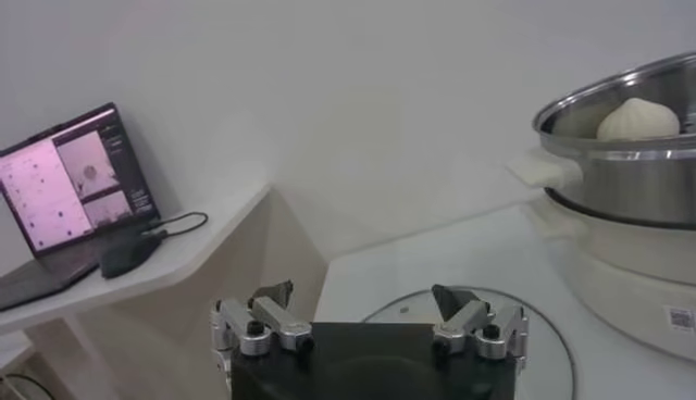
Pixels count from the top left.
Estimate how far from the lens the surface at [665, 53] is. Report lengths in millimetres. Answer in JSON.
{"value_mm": 592}
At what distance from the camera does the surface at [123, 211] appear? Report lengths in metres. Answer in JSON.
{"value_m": 0.757}
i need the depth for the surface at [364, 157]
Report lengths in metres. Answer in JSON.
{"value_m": 0.710}
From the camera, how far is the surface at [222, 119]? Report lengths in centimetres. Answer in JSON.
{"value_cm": 72.4}
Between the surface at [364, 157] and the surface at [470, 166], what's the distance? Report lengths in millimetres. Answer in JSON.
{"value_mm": 204}
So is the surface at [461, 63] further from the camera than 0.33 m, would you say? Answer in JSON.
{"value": true}
